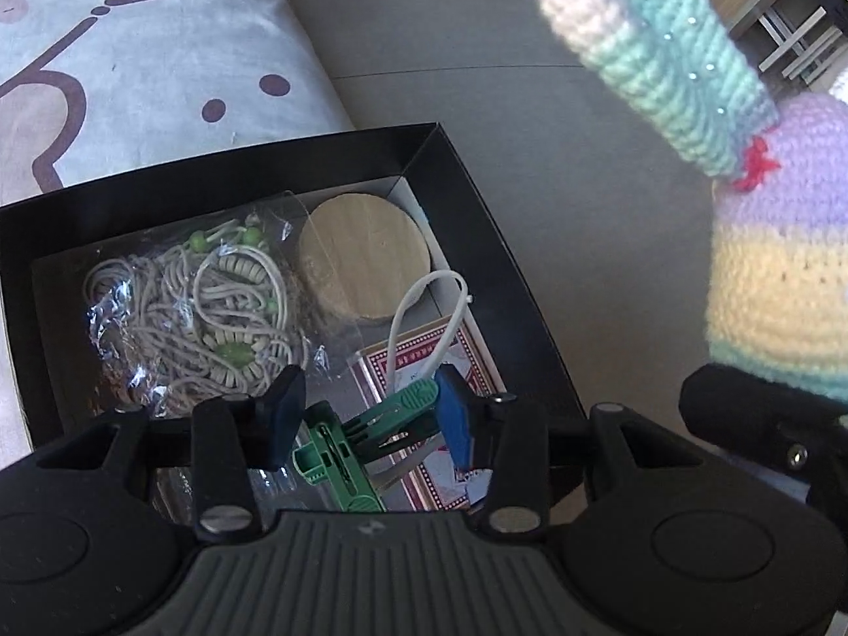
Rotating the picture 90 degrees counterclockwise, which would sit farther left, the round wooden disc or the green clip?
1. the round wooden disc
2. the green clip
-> 1.
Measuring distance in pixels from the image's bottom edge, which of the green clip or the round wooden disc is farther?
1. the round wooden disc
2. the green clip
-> 1.
